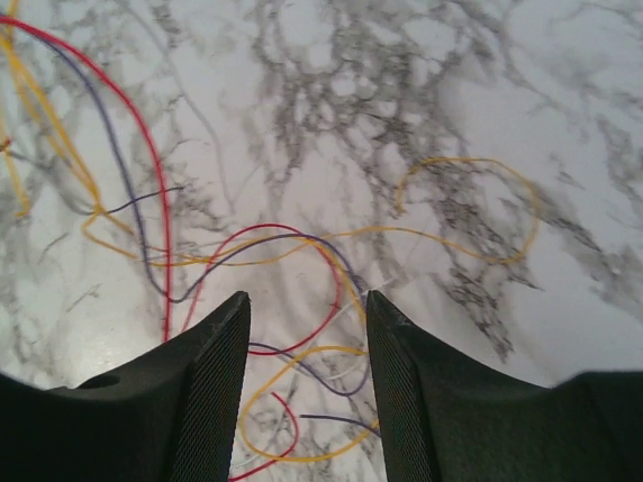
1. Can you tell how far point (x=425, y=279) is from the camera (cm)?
30.3 cm
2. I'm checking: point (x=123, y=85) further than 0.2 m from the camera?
Yes
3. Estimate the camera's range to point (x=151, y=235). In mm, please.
332 mm
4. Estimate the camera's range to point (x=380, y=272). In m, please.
0.307 m
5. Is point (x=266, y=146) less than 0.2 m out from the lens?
No
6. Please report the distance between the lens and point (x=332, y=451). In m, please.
0.260 m
